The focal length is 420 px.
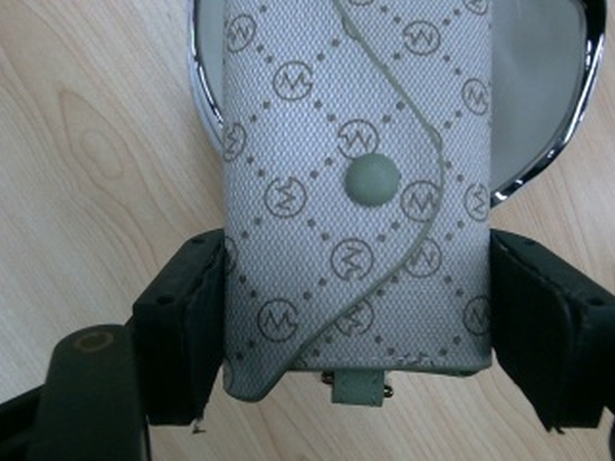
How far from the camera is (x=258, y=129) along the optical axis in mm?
85

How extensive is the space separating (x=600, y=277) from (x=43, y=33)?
1.092 feet

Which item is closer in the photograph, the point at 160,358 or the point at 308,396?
the point at 160,358

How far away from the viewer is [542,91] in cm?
13.7

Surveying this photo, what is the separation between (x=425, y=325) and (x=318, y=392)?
0.508ft

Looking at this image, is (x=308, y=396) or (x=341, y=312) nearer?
(x=341, y=312)

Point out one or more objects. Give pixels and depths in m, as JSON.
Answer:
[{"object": "small grey fabric pouch", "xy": [356, 183], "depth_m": 0.083}]

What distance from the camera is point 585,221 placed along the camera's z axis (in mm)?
253

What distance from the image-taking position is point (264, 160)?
0.084m

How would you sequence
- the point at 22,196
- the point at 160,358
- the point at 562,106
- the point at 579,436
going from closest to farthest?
1. the point at 160,358
2. the point at 562,106
3. the point at 22,196
4. the point at 579,436

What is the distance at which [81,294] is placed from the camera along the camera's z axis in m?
0.196

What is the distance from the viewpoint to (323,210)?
84 millimetres

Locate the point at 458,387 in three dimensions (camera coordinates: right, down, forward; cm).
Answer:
(8.8, 9.2, 24.1)

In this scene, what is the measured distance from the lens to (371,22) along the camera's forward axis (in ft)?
0.275

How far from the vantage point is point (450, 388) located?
0.240 metres

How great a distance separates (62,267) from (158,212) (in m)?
0.049

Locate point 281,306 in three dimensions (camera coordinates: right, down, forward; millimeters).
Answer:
(-5, 15, 85)

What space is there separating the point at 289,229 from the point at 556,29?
0.112 meters
